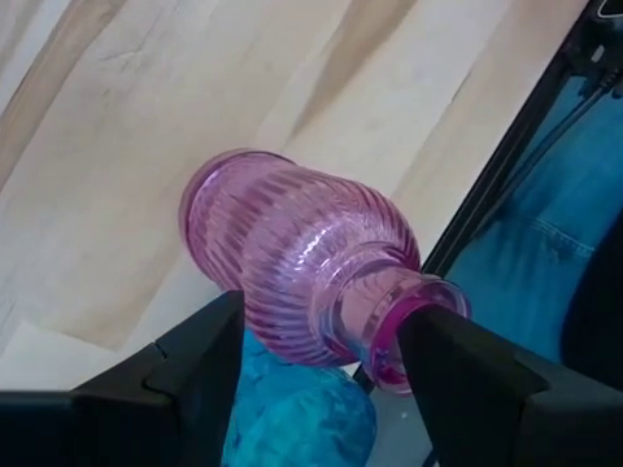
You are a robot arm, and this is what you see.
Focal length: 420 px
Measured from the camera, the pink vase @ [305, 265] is 4.6 inches away.
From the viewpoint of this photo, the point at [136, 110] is 6.8 inches away.
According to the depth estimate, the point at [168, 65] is 6.8 inches from the camera.
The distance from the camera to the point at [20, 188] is 6.3 inches.
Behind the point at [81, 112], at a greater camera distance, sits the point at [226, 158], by 1.2 inches.
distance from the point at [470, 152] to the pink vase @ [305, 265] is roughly 7.4 inches
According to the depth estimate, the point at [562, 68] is 10.9 inches from the camera.
